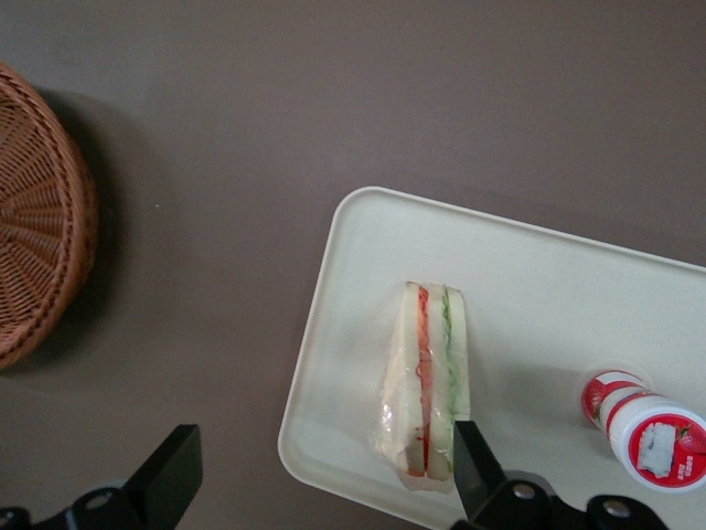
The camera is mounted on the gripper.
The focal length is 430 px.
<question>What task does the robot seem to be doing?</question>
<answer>Possibly moving food items</answer>
<question>How much farther forward along the tool axis is the sandwich at (x=428, y=381) than the fingertips? [cm] Roughly is fine. Reply in plain English.</question>
<answer>The along-axis distance from the fingertips to the sandwich at (x=428, y=381) works out to 12 cm.</answer>
<question>Would you say the sandwich at (x=428, y=381) is left or right of the gripper? Reply in plain English.</question>
<answer>The sandwich at (x=428, y=381) lies to the gripper's right.</answer>
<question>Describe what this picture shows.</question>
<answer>A gripper's black fingers reach over a grey surface with a brown wicker basket and a white tray holding a wrapped sandwich and a small red and white container with a strawberry on it.</answer>
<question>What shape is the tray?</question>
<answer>The tray looks rectangular with rounded corners.</answer>
